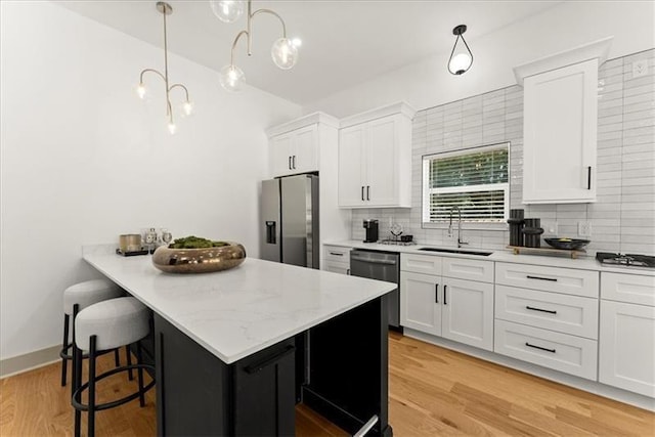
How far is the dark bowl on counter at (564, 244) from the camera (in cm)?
218.2
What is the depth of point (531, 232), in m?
2.367
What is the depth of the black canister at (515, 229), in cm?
246.5
